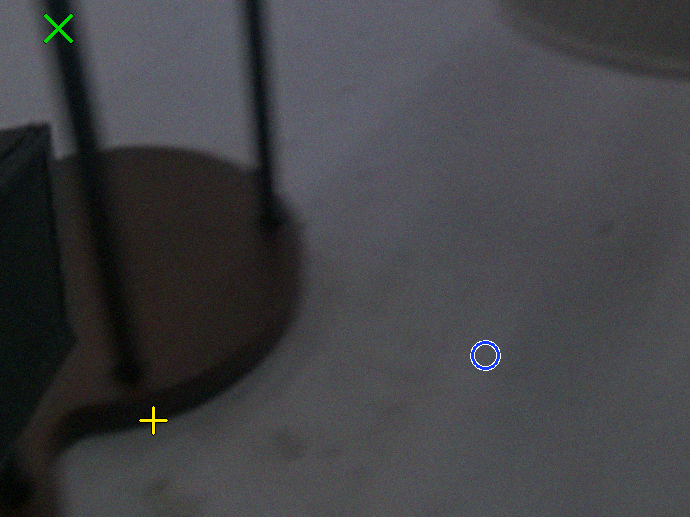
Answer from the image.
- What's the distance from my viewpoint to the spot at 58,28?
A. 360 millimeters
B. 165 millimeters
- B.
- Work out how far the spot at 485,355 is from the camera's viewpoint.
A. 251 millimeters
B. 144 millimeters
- A.
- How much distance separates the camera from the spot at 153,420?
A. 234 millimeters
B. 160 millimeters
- A.
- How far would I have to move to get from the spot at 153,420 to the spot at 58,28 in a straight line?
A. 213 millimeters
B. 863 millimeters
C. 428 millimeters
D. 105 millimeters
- D.
